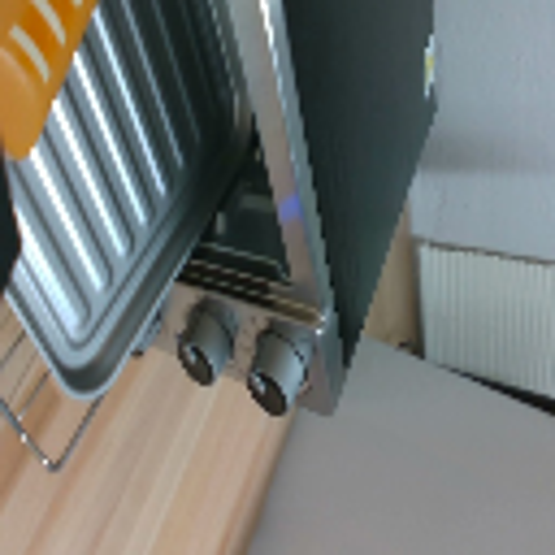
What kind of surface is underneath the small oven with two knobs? The oven is on a light wooden surface.
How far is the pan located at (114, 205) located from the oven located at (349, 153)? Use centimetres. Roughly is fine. Straight line: 14 centimeters.
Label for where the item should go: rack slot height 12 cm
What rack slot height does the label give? The label gives a rack slot height of 12 cm.
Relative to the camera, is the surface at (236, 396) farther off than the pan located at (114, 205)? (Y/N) Y
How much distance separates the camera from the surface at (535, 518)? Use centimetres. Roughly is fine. Maybe 68 centimeters.
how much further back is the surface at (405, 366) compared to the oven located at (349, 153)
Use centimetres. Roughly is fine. The gap is 48 centimeters.
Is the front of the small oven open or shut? Open
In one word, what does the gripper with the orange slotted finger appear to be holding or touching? Tray
